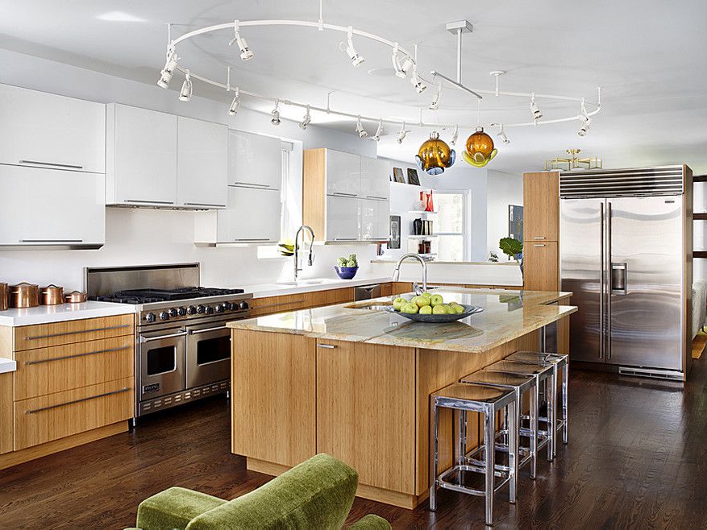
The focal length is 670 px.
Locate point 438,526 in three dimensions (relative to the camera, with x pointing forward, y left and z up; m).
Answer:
(3.03, -0.38, -1.19)

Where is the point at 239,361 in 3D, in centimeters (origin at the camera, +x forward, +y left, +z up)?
(369, 63, -53)

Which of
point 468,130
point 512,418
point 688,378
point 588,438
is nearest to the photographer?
point 512,418

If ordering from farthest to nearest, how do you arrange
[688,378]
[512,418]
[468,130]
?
[468,130], [688,378], [512,418]

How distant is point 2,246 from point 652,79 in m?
4.82

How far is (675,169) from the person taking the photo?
6135 millimetres

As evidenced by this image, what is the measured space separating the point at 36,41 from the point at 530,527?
404cm

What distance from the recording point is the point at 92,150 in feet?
15.1

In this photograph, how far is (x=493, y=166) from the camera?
1101 cm

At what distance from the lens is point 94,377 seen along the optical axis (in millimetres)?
4331

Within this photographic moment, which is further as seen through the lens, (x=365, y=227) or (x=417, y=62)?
(x=365, y=227)

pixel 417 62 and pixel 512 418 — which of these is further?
pixel 417 62

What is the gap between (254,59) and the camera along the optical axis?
473cm

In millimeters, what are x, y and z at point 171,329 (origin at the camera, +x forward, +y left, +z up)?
(4831, 1321, -465)

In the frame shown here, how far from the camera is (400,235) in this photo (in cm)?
984

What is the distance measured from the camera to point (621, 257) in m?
6.38

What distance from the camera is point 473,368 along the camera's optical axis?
392 cm

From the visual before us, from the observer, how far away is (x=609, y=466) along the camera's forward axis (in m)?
3.81

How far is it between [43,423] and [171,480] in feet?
3.25

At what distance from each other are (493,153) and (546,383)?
161 centimetres

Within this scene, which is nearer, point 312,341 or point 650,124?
point 312,341

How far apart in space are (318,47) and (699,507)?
3.44m

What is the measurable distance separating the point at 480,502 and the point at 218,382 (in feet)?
8.57
